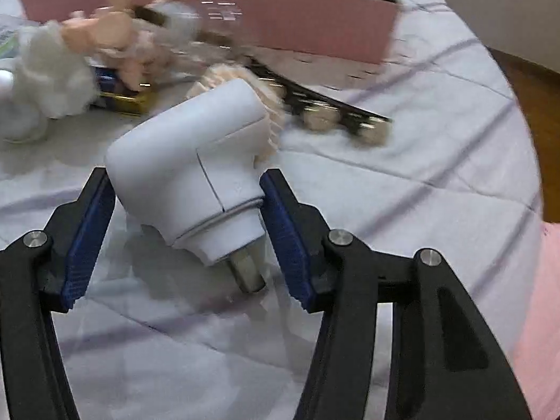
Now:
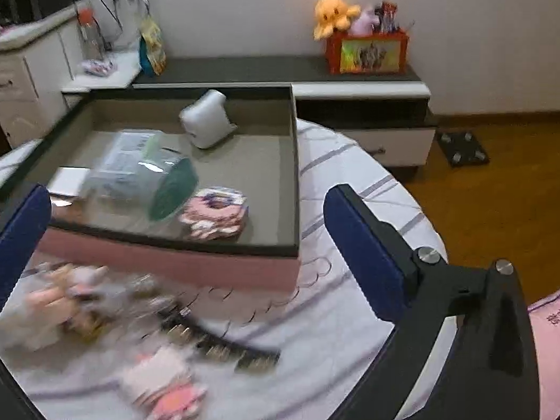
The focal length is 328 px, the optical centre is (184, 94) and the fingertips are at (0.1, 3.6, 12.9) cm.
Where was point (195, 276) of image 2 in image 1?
[274, 30]
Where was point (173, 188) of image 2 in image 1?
out of view
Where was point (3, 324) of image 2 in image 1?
[20, 61]
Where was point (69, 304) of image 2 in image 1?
[125, 17]
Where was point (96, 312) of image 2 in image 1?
[150, 59]
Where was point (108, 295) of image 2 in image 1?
[173, 18]
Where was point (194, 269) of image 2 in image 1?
[273, 17]
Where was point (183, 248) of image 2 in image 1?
out of view
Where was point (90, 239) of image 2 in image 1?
out of view
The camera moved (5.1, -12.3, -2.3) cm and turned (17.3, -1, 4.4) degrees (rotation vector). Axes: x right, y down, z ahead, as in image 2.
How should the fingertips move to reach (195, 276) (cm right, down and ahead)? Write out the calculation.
In image 1: (274, 30)
Lens distortion: too large to triangulate
Estimated depth ≈ 21.8 cm
Right of the camera ≈ 0.9 cm
Down from the camera ≈ 13.6 cm
Offset = (right, down, depth) − fingertips = (0.9, 13.6, 21.8) − (0.1, 3.6, 12.9) = (0.8, 10.0, 8.9) cm
Between the fingers? no
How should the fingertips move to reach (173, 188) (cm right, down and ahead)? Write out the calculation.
In image 1: out of view, so can't triangulate
Estimated depth ≈ 28.2 cm
Right of the camera ≈ -1.0 cm
Down from the camera ≈ 8.3 cm
Offset = (right, down, depth) − fingertips = (-1.0, 8.3, 28.2) − (0.1, 3.6, 12.9) = (-1.1, 4.7, 15.3) cm
Between the fingers? no
